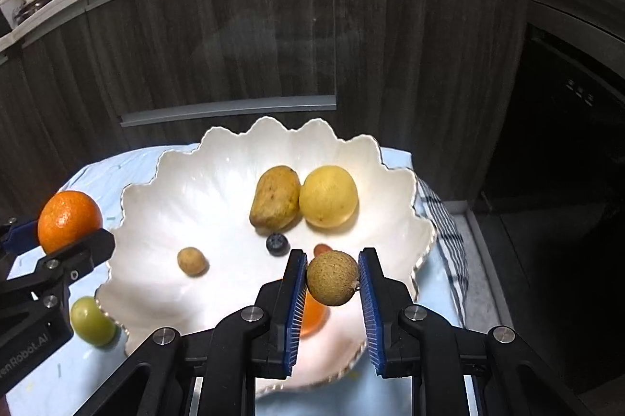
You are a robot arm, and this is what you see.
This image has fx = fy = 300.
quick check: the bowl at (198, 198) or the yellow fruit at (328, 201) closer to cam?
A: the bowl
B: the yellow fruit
B

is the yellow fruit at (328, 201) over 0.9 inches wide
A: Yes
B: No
A

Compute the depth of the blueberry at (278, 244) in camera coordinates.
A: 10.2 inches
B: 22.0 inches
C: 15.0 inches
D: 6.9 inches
A

